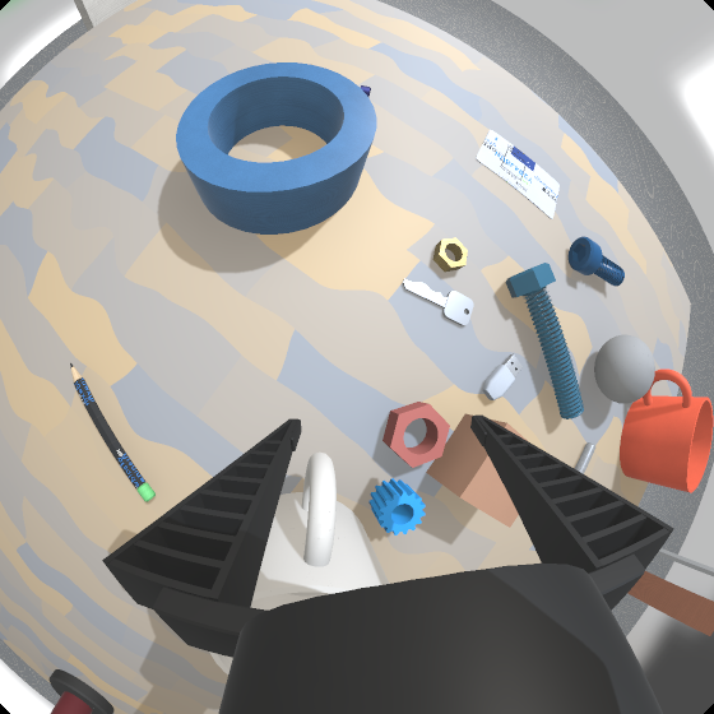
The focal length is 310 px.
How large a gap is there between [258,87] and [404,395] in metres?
0.215

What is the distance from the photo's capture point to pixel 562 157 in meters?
0.228

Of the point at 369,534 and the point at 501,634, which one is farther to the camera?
the point at 369,534

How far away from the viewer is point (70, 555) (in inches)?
5.09

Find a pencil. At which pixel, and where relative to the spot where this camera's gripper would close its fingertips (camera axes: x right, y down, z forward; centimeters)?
(111, 437), offset (-16.0, 2.3, 2.6)

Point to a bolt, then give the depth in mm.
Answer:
(550, 335), 181 mm

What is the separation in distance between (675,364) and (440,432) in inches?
15.05

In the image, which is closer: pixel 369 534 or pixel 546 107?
pixel 369 534

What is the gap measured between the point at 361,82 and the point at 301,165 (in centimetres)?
15.7

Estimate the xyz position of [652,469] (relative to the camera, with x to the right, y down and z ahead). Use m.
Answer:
(0.273, 0.104, 0.179)

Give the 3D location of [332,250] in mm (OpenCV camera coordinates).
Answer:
(-15, -64, 178)

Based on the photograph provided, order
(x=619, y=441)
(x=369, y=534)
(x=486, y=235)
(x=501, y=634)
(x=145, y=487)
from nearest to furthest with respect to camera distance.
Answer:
1. (x=501, y=634)
2. (x=145, y=487)
3. (x=369, y=534)
4. (x=486, y=235)
5. (x=619, y=441)

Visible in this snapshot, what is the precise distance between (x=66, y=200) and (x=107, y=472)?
0.208 m

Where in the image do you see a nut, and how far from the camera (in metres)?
(431, 436), 0.174 metres

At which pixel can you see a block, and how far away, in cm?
(473, 473), 14.1 cm

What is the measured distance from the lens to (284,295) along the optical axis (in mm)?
172

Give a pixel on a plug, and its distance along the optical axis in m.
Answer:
(501, 378), 0.184 m

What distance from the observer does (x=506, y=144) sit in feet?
0.694

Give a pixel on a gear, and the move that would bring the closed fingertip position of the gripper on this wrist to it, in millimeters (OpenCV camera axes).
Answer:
[403,513], offset (16, 66, 50)

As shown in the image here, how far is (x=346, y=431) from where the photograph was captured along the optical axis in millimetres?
174

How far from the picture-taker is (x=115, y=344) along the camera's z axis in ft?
0.495

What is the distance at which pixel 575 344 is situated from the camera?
211mm

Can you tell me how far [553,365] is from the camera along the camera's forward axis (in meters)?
0.185
